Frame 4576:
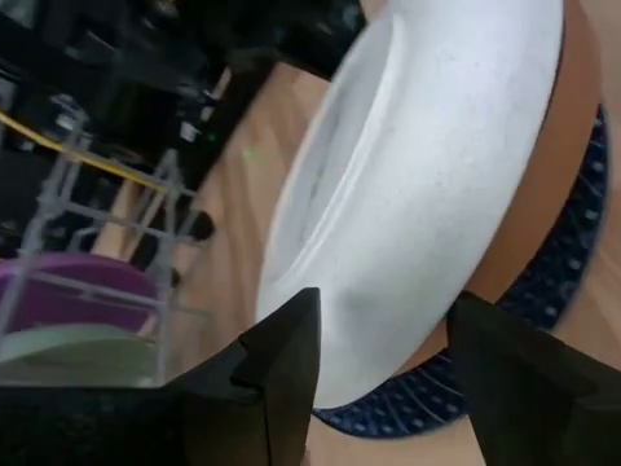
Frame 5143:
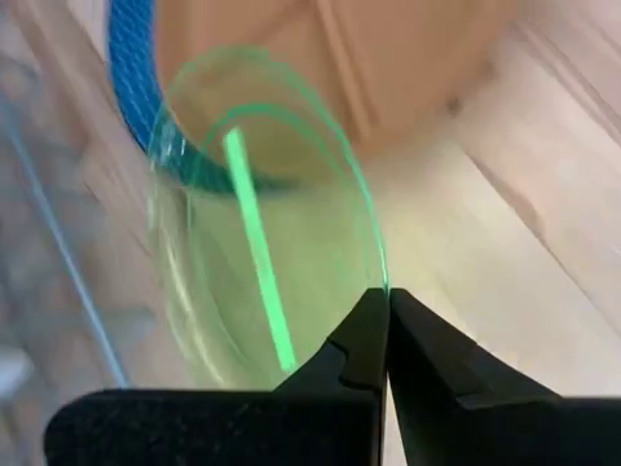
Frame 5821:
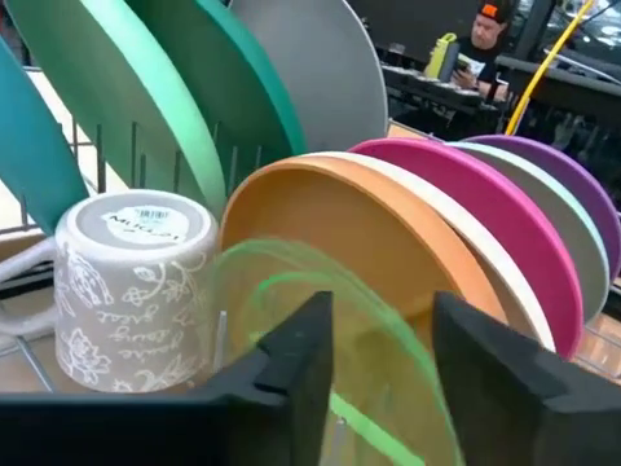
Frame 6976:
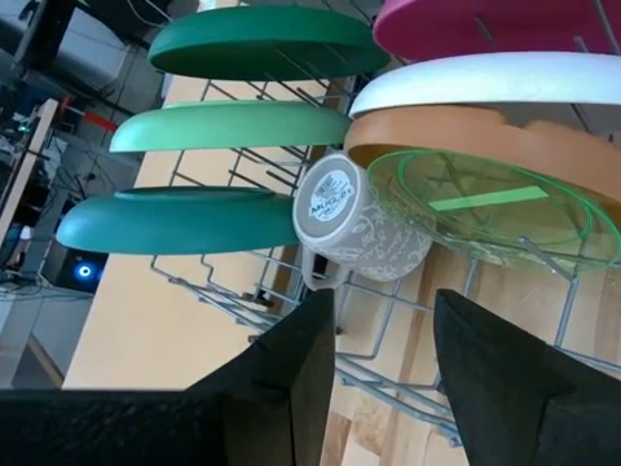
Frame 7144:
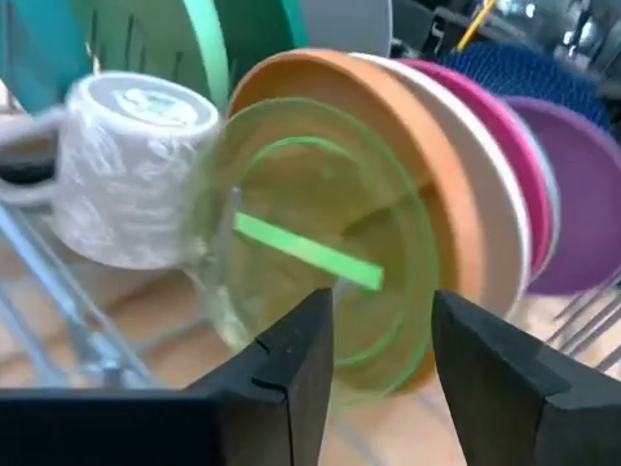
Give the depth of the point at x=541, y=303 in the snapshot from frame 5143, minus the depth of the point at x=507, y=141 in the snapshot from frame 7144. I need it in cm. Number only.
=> -7.4
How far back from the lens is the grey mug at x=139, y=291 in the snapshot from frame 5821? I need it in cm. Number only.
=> 21.7
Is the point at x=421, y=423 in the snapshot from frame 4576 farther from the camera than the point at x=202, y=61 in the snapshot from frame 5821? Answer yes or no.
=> No
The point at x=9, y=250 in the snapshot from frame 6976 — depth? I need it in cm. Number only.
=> 280.4
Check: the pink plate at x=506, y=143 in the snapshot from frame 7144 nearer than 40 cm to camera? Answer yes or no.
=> Yes
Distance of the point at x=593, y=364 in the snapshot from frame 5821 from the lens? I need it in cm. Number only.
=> 43.5
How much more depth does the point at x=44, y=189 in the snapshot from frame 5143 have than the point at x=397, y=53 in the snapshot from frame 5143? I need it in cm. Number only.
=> 15.3
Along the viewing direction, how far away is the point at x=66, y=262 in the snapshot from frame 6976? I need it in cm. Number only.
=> 262.0
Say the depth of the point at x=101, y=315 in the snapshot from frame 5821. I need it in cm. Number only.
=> 22.3
